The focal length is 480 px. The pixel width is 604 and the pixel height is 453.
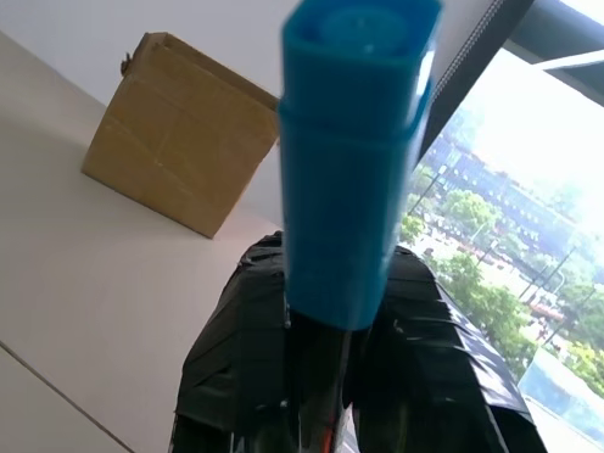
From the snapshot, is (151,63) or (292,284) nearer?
(292,284)

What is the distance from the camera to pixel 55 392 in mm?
212

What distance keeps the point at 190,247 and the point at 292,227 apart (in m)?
0.373

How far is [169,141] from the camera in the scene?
394 mm

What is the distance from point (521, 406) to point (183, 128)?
1.208ft

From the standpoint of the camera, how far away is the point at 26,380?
209 mm

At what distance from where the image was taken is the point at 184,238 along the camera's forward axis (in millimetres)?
426

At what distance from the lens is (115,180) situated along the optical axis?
40.6 centimetres

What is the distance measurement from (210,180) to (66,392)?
230 millimetres

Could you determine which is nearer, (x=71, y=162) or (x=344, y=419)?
(x=344, y=419)

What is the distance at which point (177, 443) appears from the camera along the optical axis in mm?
56

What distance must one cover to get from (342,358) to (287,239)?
0.021 m

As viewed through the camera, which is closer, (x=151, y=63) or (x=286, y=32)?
(x=286, y=32)

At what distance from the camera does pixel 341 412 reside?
0.244 ft

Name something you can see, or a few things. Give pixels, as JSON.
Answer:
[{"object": "blue-ended pen", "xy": [356, 150]}]

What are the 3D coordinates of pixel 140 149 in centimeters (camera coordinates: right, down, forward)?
(-13.6, -6.5, 39.4)

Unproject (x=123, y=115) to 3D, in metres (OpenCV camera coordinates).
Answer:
(-0.147, -0.092, 0.383)

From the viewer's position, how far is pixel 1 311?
23.4 centimetres
